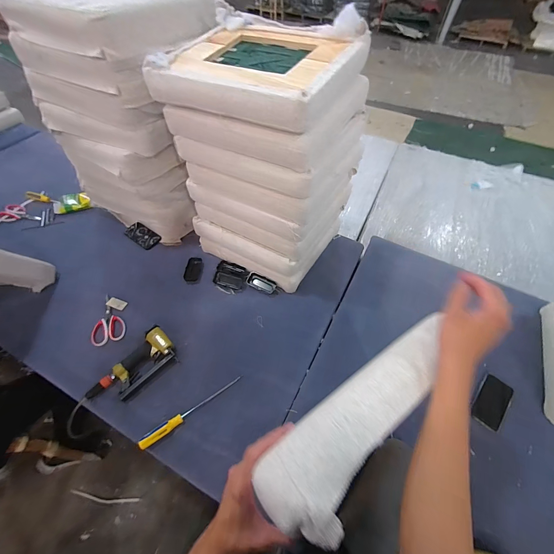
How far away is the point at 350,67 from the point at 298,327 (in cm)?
76.5

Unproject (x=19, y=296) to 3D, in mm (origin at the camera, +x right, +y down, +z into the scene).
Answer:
(-955, 72, 1030)

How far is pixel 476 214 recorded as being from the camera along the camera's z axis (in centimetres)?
165.1

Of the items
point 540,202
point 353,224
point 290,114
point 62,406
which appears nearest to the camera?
point 290,114

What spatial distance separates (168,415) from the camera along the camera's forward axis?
81.6 cm

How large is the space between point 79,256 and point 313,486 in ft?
4.164

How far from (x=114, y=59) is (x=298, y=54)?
0.494 meters

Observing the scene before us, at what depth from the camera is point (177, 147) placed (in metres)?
0.840

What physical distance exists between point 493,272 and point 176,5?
1666 millimetres

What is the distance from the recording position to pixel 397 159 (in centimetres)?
202.7

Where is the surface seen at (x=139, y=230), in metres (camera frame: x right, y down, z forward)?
(-0.609, -0.206, 1.231)

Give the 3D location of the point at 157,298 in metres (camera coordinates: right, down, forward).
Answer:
(-0.443, 0.080, 1.032)

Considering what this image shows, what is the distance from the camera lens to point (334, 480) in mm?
328

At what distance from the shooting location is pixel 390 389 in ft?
1.309

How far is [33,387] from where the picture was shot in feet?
3.282

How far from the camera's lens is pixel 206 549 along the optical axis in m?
0.358

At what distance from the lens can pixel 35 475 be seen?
140.4cm

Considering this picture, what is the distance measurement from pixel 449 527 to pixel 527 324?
3.204ft

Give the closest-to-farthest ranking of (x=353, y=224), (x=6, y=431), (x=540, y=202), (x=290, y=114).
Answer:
1. (x=290, y=114)
2. (x=6, y=431)
3. (x=353, y=224)
4. (x=540, y=202)

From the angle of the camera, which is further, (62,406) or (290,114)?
(62,406)

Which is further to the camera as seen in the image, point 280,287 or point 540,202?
point 540,202

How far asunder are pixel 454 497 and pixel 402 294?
0.843m

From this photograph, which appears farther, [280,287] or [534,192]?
[534,192]
